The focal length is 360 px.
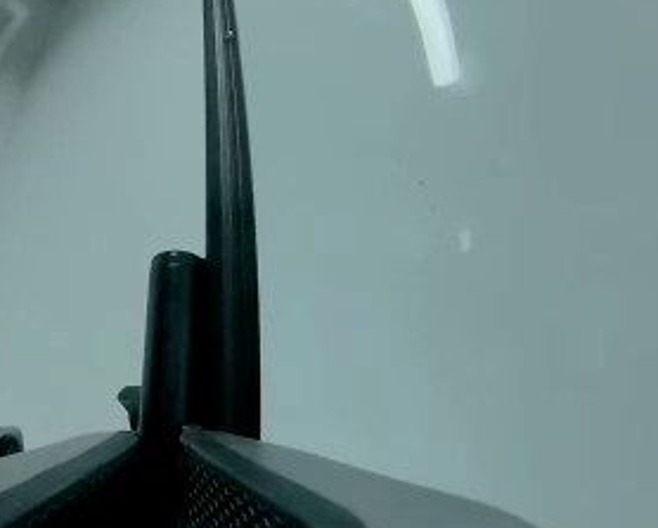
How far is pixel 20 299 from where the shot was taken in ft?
2.24

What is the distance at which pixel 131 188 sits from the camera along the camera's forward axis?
661mm

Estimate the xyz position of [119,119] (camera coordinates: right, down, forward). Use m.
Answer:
(-0.496, -0.374, 0.746)

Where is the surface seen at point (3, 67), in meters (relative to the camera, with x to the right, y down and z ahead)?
(-1.311, -0.896, 0.969)

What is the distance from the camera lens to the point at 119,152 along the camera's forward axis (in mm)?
709

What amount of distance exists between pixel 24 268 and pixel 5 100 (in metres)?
0.92

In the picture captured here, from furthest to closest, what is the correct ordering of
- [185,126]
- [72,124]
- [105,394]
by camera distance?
[72,124]
[185,126]
[105,394]

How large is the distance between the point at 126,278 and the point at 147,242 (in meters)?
0.08

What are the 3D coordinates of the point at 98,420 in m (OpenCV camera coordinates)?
(-0.390, 0.299, 0.525)

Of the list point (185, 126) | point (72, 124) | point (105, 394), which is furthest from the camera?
point (72, 124)

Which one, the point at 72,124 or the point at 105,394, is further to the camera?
the point at 72,124

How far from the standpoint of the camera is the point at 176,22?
2.589ft

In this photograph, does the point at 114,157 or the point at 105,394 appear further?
the point at 114,157

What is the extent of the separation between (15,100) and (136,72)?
2.743ft

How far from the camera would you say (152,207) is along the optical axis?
0.63 meters

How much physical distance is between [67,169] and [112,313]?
19.88 inches

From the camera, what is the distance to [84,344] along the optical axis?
0.58 m

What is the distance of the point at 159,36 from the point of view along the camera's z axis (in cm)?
79.7

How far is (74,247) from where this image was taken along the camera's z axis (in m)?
0.67

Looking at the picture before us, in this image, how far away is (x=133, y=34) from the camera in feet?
2.82

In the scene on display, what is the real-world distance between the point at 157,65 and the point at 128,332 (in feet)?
2.23

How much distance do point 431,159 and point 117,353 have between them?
59.3 cm
